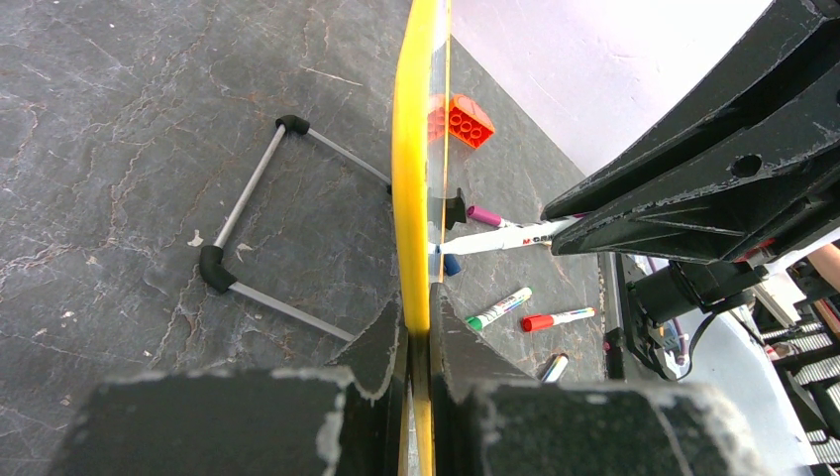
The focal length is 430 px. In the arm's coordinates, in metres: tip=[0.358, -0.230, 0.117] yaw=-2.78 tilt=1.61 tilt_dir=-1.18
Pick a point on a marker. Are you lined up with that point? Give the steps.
Marker: at (499, 307)
Spot straight below the gripper: (294, 395)
Error right in the image ≈ 0.157 m
Error up in the image ≈ 0.113 m
Image right, in the arm's axes = (cos(yaw), sin(yaw)) = (cos(-2.78), sin(-2.78)) = (-0.935, -0.354)
Image up, in the arm's axes = (-sin(yaw), cos(yaw)) = (0.354, -0.935)
Move = error right · image right + error up · image up = 0.157 · (-0.935, -0.354) + 0.113 · (0.354, -0.935) = (-0.107, -0.161) m
Goal = tip + move = (0.358, -0.230) + (-0.107, -0.161) = (0.251, -0.391) m
Distance to move = √((-0.107)² + (-0.161)²) = 0.193 m
Lined up (within 0.02 m)? 0.193 ≥ 0.02, so no
